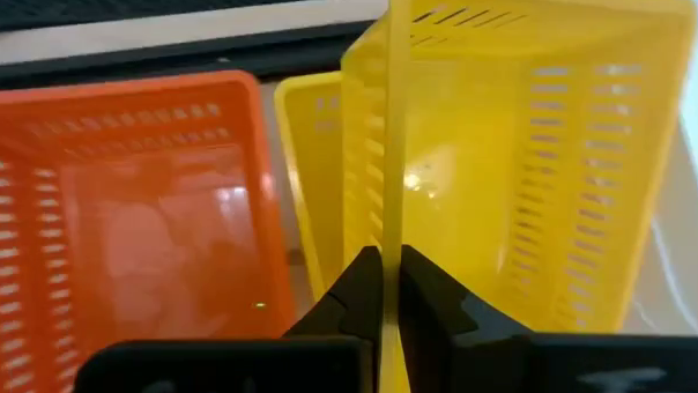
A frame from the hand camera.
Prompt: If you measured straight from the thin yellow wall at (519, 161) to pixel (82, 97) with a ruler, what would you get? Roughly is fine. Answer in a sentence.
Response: The distance of the thin yellow wall at (519, 161) from pixel (82, 97) is about 20 centimeters.

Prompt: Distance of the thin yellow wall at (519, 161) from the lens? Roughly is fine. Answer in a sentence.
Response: Judging by eye, the thin yellow wall at (519, 161) is 19 centimeters from the camera.

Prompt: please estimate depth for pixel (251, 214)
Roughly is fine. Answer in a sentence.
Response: From where the picture was taken, pixel (251, 214) is about 21 centimeters away.

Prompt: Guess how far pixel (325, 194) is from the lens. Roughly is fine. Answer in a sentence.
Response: From the viewpoint of this photo, pixel (325, 194) is 21 centimeters away.

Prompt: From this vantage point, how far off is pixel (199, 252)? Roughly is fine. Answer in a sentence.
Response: From the lens, pixel (199, 252) is about 20 centimeters away.

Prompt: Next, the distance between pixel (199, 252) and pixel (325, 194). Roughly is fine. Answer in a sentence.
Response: As the crow flies, pixel (199, 252) to pixel (325, 194) is 7 centimeters.

